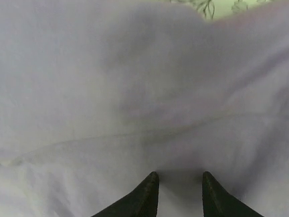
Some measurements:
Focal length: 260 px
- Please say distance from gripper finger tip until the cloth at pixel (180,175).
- 0.1in
